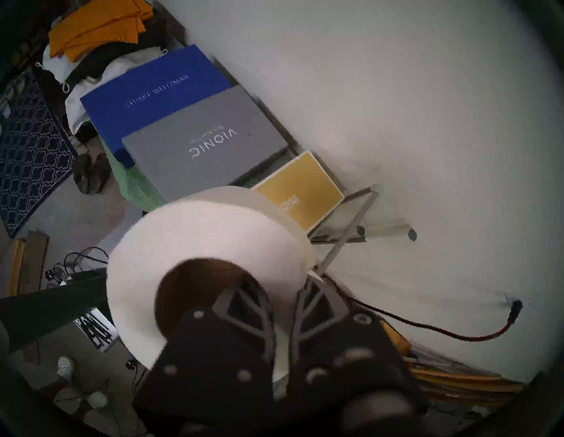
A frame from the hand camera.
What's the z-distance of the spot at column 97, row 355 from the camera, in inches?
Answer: 40.2 inches.
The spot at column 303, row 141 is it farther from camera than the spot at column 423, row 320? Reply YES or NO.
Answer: NO.
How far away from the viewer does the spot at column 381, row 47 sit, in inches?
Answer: 10.8 inches.
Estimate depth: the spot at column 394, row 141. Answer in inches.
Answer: 15.0 inches.
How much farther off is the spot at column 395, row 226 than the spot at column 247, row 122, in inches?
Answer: 4.4 inches.
